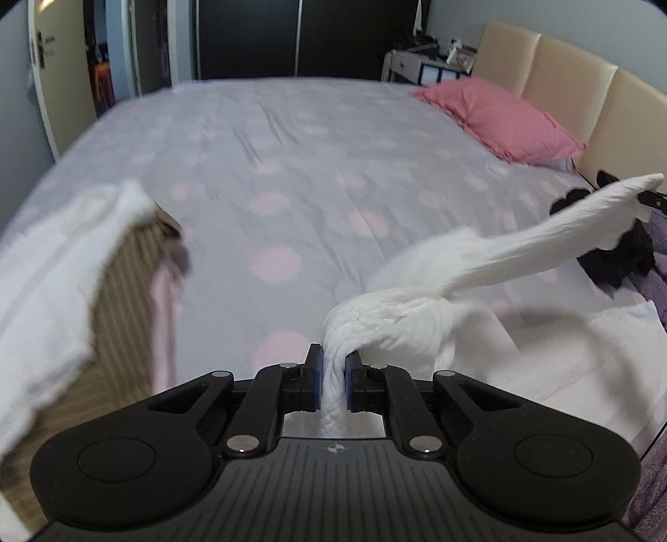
From this vantage point, how far off is the surface at (x=167, y=267), in cm? No need to be exact. Number only. -> 36
What's the distance to the surface at (x=216, y=431) from the camera position, in cm? No need to be exact. Number only. -> 7
how far away is the surface at (x=91, y=411) from the camera in this shot
Measure in cm. No need to be exact. Number only. -> 21
How far off is the surface at (x=121, y=131) from whoever took this picture, in cm? No need to be exact. Number only. -> 78
Compute the depth of the surface at (x=382, y=41) in camera coordinates. Measure in cm. No need to be exact. Number only. -> 185
how far between the surface at (x=91, y=411) and the surface at (x=167, y=267)
Measure in cm. No need to be exact. Number only. -> 21
